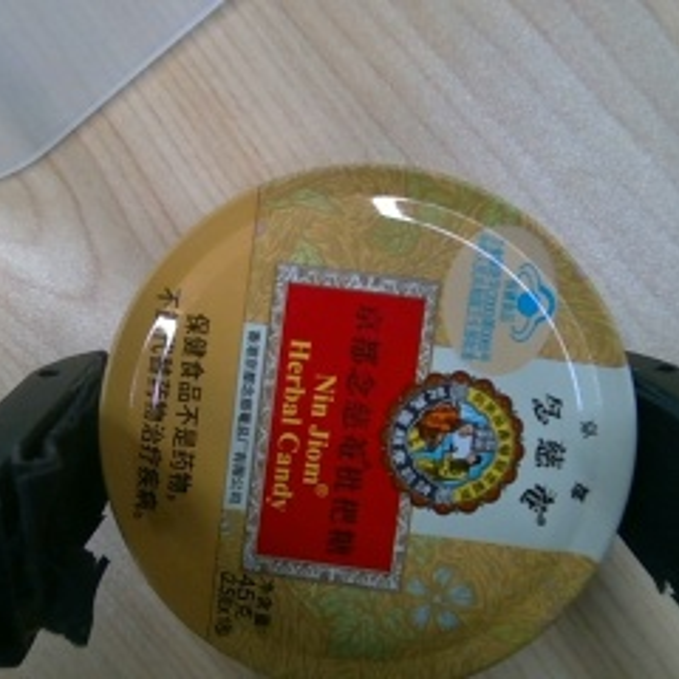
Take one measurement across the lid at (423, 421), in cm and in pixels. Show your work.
Real size ≈ 6.1 cm
Opposite edges: (103, 421), (632, 421)
Size in the image = 632 − 103 = 529 px
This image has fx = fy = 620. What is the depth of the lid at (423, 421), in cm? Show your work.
Depth = focal length × real size / size in the image = 620 × 6.1 / 529 = 7.1 cm
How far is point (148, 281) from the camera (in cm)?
7.2
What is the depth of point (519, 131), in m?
0.100
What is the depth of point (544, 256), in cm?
7.0
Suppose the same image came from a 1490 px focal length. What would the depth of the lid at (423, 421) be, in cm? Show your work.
Depth = focal length × real size / size in the image = 1490 × 6.1 / 529 = 17.2 cm
